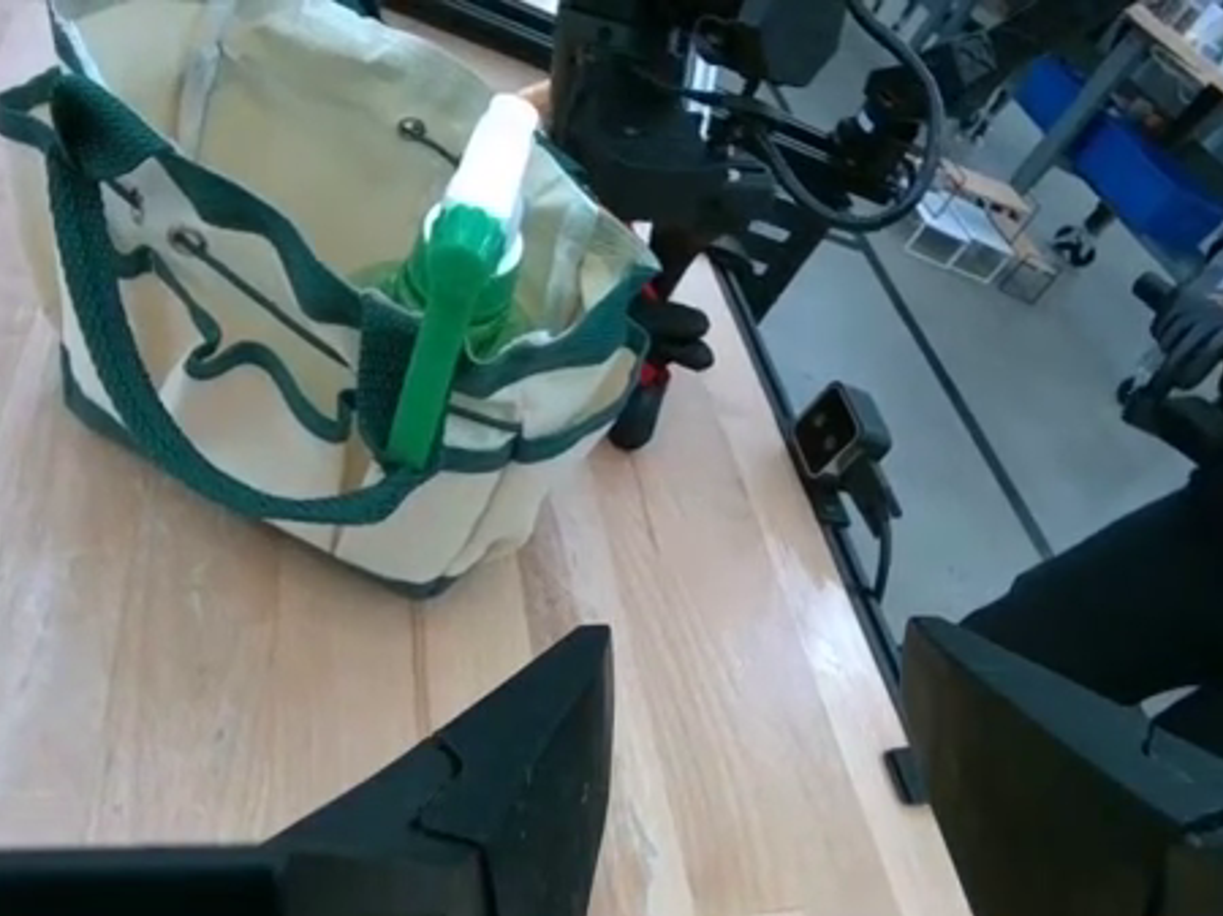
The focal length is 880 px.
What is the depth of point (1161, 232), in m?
3.674
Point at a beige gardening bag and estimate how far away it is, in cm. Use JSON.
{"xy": [237, 134], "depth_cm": 32.8}
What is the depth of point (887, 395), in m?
2.689
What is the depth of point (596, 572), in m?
0.392
